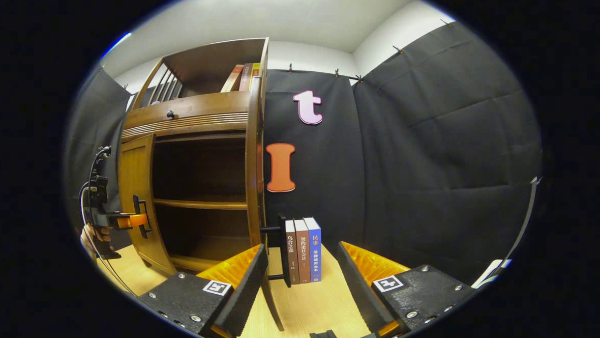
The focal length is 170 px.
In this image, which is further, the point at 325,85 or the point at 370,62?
the point at 370,62

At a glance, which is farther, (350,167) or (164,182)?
(350,167)

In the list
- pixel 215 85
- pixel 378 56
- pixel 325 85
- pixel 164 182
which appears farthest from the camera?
pixel 378 56

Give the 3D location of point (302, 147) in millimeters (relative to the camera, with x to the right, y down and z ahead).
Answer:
(18, -154, 1016)

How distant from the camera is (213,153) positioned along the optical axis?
75.1 cm

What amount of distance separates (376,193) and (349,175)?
0.224m

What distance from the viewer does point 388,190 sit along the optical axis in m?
0.856

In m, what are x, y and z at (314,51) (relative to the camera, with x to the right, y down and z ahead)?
(0.217, -1.885, 1.733)

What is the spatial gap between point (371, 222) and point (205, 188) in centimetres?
103.2

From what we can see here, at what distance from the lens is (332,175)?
1019 mm

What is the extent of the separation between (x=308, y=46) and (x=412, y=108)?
6.652 feet

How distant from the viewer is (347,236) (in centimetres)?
98.3

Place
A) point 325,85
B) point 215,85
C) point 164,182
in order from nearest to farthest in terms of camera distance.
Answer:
point 164,182 → point 215,85 → point 325,85

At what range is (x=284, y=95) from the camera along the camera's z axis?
1030 millimetres

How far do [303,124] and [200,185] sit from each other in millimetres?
753

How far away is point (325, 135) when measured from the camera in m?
1.044

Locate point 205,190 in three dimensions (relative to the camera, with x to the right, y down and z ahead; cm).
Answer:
(-49.3, 12.5, 73.8)

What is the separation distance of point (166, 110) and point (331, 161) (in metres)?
0.944

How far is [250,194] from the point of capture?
156 millimetres

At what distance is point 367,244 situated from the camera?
0.944 metres

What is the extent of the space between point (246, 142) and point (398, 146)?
0.891m

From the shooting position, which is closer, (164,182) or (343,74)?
(164,182)

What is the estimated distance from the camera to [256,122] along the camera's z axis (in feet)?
0.533
